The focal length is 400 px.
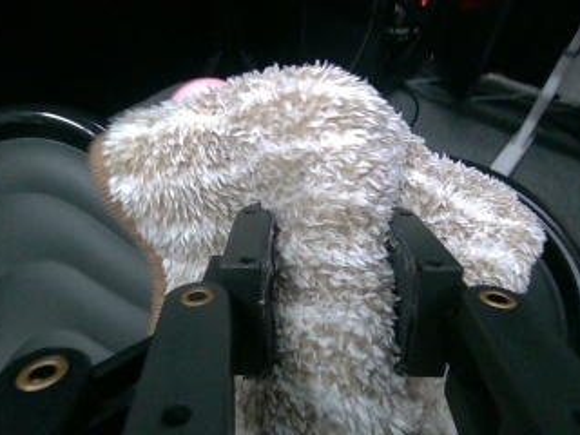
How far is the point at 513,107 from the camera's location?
5.563ft

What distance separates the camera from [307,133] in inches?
4.70

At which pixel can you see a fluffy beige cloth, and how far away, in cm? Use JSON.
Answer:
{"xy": [327, 182], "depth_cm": 10.8}

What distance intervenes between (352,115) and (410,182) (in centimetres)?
3.0

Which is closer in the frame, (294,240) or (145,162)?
(294,240)

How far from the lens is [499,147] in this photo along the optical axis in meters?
1.516

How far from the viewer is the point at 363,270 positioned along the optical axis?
0.094m

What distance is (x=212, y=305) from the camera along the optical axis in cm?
7.0

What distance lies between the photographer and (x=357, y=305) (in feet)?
0.299

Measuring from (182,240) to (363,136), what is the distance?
2.62 inches

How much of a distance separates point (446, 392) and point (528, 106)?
1976 mm

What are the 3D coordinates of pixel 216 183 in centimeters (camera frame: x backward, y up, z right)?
(-13.0, 1.1, -2.4)

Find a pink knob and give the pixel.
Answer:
[200, 87]

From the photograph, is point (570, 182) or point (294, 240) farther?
point (570, 182)

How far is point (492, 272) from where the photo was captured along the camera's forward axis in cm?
10.8

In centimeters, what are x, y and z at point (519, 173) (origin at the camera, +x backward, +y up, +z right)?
(-143.1, 16.1, 82.8)

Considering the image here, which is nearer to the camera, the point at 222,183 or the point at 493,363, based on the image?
the point at 493,363

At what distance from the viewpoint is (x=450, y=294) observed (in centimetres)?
8.1

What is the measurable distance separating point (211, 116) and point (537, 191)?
4.972ft
